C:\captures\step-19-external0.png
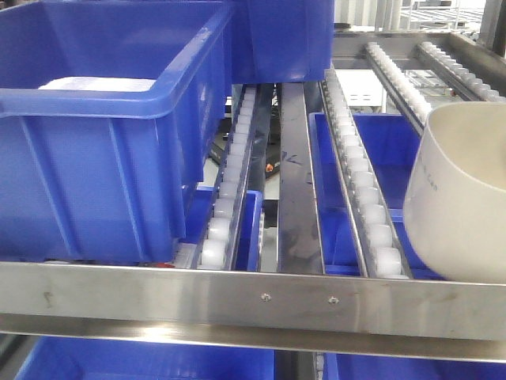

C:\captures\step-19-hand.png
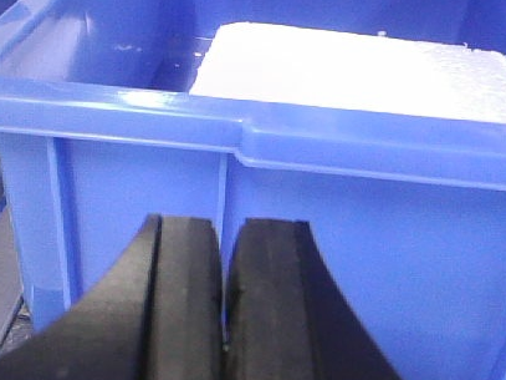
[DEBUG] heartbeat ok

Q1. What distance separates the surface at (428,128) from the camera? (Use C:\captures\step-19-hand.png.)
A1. 0.214 meters

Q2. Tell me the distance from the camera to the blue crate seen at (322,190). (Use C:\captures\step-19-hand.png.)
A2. 0.237 meters

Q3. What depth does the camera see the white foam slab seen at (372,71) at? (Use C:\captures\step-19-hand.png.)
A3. 0.461 meters

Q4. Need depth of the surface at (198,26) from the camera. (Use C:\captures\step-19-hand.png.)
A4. 0.676 meters

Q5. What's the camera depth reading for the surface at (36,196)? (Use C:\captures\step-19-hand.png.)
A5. 0.249 meters

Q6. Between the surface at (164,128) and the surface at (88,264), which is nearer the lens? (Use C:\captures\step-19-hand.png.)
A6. the surface at (164,128)

